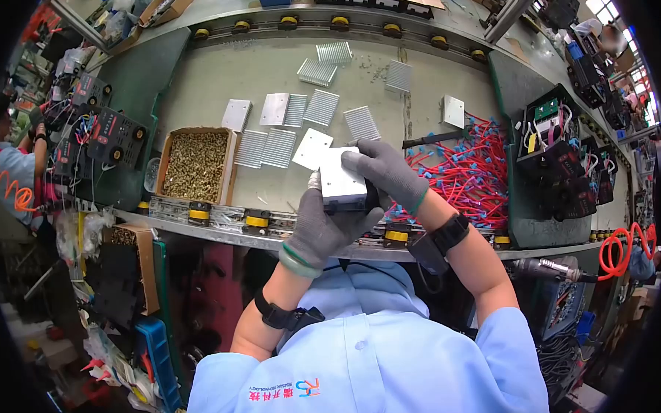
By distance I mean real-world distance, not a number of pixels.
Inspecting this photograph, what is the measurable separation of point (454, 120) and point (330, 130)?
1.052ft

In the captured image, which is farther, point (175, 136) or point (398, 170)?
point (175, 136)

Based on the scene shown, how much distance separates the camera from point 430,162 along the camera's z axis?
1.646 ft

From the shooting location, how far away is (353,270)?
1.678 ft

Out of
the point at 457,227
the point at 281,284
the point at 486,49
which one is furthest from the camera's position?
the point at 486,49

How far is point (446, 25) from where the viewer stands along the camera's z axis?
0.43 meters

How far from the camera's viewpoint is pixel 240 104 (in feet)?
1.60

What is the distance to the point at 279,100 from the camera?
0.48 m

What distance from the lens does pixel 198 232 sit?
0.41 meters

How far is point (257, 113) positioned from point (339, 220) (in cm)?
36.3

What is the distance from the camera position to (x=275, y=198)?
49.9 centimetres

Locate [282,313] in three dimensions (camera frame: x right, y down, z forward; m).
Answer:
(-0.069, 0.158, 0.300)

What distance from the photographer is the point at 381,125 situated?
1.644 feet

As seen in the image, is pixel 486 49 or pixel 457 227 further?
pixel 486 49

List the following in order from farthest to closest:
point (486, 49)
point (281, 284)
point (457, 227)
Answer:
point (486, 49) > point (281, 284) > point (457, 227)

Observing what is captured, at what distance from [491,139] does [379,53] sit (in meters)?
0.40

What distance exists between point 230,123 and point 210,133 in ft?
0.20

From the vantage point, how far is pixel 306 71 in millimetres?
480

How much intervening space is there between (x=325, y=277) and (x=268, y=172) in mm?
267

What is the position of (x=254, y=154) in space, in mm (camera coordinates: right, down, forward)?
(-174, -119, 489)

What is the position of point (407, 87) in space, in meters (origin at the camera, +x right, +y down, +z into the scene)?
(0.198, -0.301, 0.495)

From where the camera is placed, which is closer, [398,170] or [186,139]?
[398,170]

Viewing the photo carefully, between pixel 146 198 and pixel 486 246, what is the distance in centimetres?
75.9
